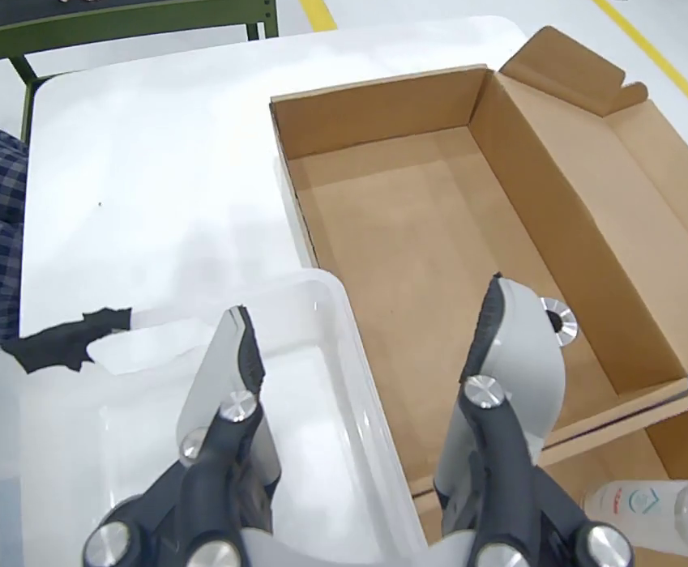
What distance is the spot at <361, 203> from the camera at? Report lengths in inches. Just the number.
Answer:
14.5
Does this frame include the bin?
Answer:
Yes.
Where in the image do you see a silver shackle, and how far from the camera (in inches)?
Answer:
Not in view.
